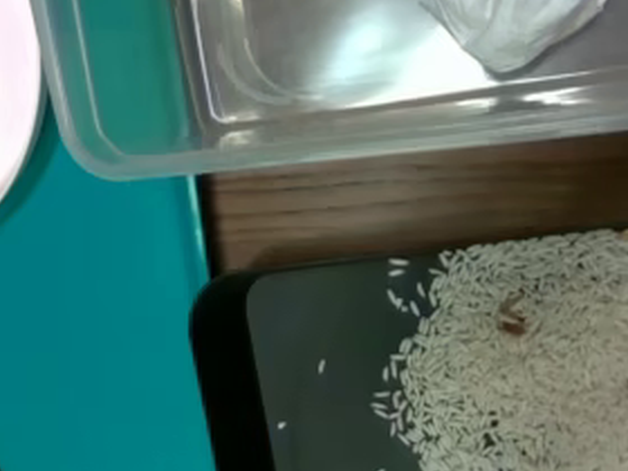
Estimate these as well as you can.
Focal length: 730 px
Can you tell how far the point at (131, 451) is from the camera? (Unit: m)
It's roughly 0.347 m from the lens.
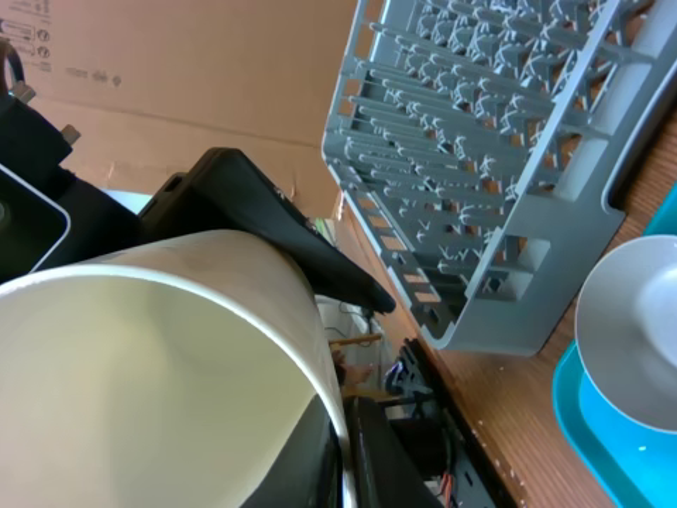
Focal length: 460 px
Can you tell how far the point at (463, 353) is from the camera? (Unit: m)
It's roughly 0.533 m from the lens.
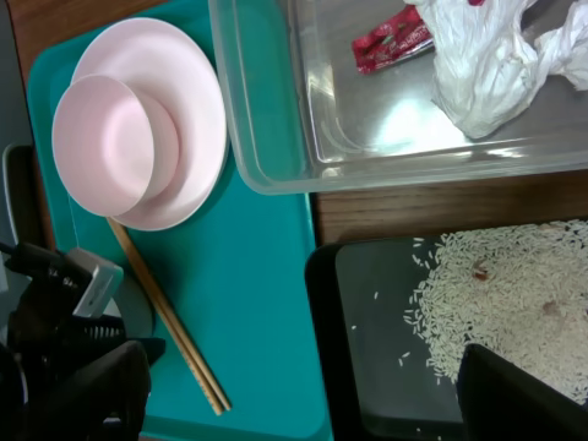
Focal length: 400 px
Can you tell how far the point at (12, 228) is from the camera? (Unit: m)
It's roughly 0.428 m from the lens.
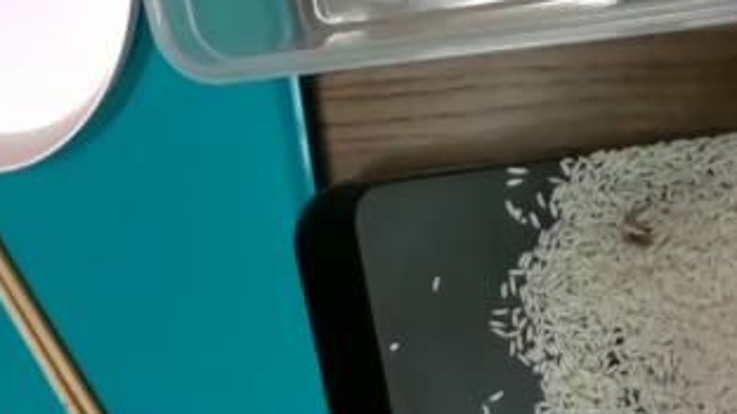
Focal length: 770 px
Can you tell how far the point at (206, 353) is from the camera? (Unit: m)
It's roughly 0.358 m from the lens.
